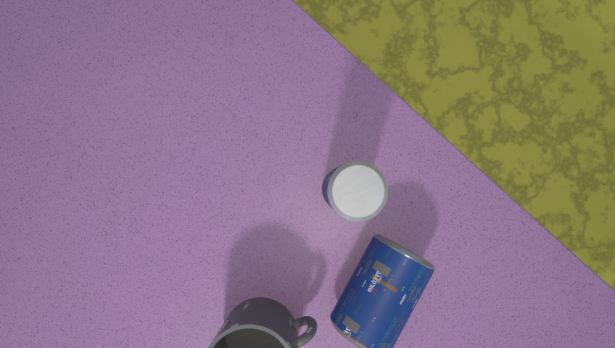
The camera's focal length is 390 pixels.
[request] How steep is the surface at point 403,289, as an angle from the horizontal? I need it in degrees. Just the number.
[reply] 11
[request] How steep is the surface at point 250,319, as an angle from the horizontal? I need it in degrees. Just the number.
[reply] 89
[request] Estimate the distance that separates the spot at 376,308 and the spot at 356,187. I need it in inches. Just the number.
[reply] 6
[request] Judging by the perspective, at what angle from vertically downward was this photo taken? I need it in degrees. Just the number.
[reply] 1
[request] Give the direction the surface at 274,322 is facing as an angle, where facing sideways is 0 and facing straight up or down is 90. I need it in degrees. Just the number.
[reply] 1
